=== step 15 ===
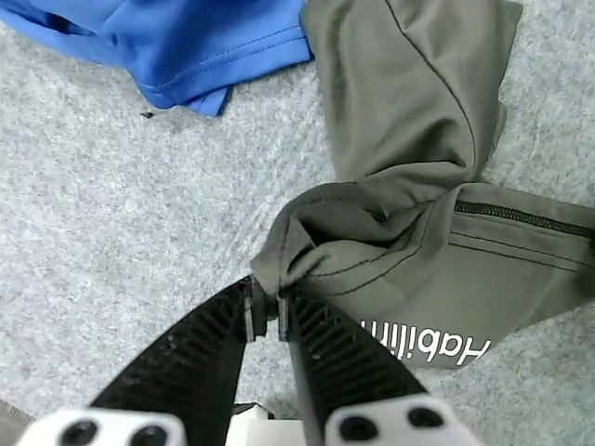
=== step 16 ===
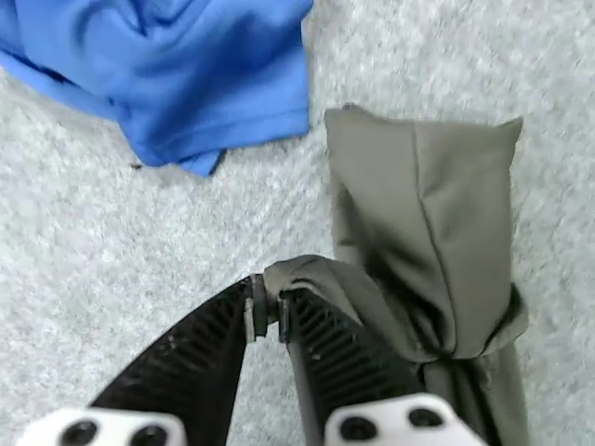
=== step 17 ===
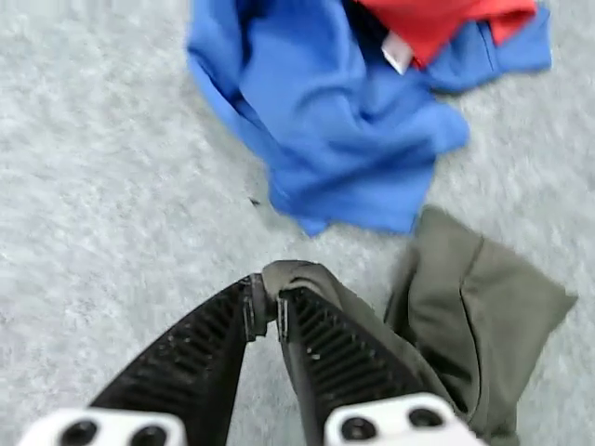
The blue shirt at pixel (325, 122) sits 0.225 m from the camera.
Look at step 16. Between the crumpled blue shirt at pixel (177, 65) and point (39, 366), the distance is 0.206 m.
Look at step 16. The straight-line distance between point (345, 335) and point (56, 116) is 0.221 m.
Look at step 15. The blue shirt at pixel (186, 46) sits 0.223 m from the camera.
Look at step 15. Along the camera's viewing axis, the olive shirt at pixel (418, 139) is 0.236 m out.
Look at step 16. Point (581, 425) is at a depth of 0.279 m.
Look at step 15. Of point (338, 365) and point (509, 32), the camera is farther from point (509, 32).
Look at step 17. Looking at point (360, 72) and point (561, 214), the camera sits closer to point (360, 72).
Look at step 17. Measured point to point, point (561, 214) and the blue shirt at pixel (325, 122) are 0.174 m apart.
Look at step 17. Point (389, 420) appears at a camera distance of 0.074 m.
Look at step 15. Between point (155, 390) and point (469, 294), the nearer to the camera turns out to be point (155, 390).
